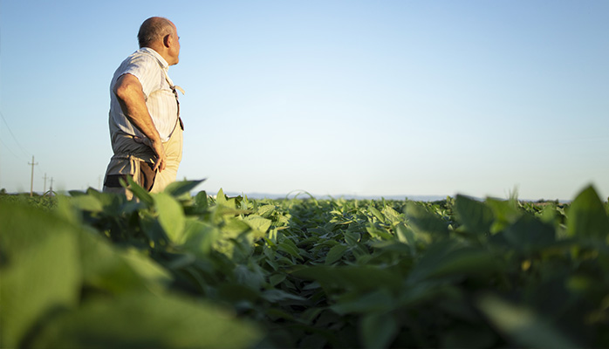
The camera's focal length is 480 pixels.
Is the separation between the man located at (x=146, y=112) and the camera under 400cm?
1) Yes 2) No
1) Yes
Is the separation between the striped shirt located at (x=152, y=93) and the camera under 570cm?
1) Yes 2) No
1) Yes
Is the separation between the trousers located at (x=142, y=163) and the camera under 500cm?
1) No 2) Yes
2) Yes
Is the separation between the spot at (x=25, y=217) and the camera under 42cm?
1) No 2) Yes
1) No
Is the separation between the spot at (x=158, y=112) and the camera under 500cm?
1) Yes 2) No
1) Yes
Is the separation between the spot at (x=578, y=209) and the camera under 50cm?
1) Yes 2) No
2) No
